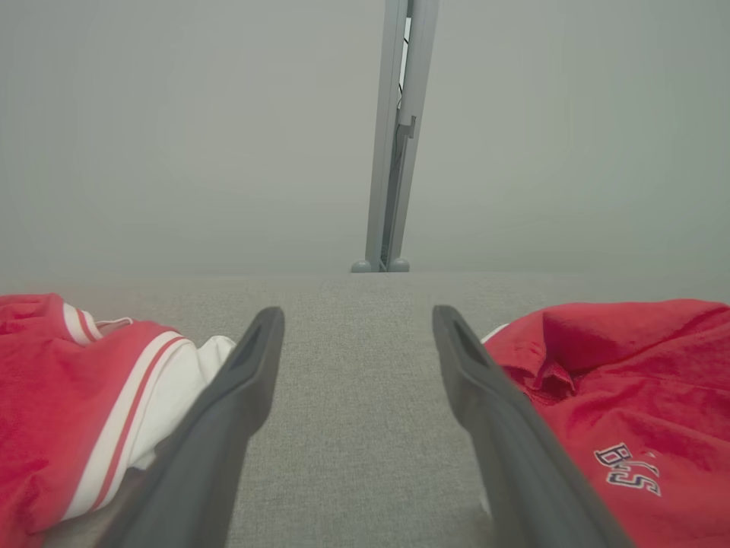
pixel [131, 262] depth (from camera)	67.8 cm
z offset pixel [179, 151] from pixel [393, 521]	41.0 cm
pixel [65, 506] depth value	16.2 cm
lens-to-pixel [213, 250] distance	68.5 cm
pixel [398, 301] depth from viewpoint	38.0 cm
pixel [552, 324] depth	23.6 cm
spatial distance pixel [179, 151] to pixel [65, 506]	55.3 cm
